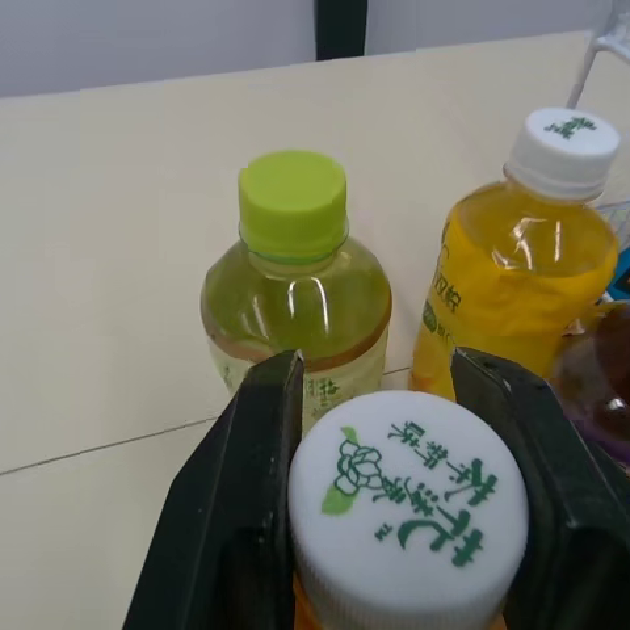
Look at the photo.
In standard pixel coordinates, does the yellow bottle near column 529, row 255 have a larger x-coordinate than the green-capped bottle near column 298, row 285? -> yes
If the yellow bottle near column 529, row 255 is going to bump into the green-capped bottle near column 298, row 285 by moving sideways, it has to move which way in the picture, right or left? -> left
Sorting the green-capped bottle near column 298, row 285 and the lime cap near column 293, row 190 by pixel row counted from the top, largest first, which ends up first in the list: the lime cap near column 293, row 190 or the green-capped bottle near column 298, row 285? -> the green-capped bottle
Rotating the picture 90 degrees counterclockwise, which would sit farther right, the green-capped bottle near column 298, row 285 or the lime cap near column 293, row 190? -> the green-capped bottle
